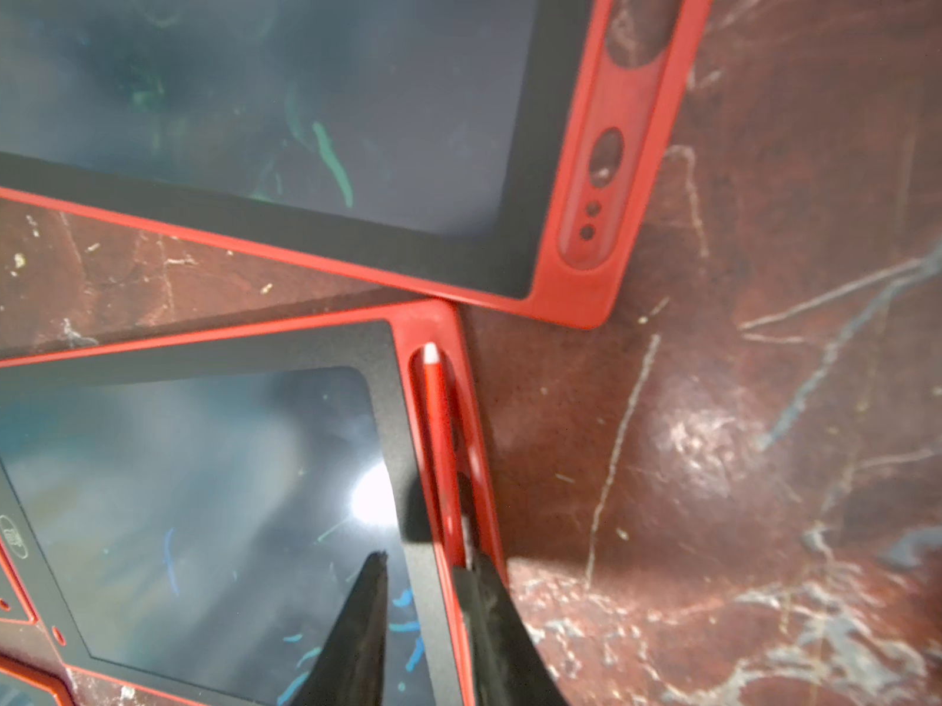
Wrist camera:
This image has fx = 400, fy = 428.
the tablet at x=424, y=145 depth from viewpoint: 3 in
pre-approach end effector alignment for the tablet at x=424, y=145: left by 0 in, up by 3 in
